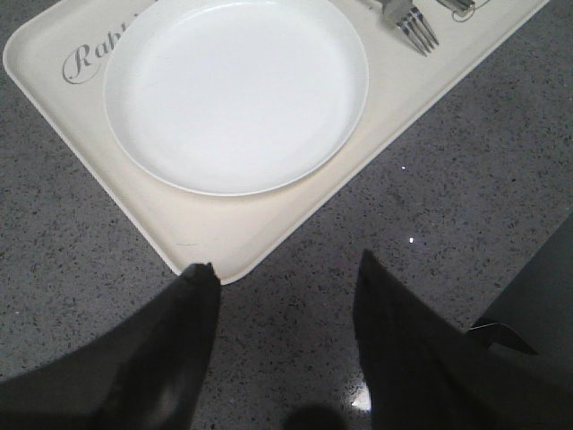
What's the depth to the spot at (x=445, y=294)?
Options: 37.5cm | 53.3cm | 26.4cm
26.4cm
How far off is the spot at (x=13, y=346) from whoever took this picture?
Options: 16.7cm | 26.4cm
26.4cm
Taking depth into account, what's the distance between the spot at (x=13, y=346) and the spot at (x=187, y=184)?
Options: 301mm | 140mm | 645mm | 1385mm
140mm
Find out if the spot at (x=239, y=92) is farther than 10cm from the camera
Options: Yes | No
Yes
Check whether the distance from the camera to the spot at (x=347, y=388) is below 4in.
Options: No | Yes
No
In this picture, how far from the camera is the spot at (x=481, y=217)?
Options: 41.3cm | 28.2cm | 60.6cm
28.2cm
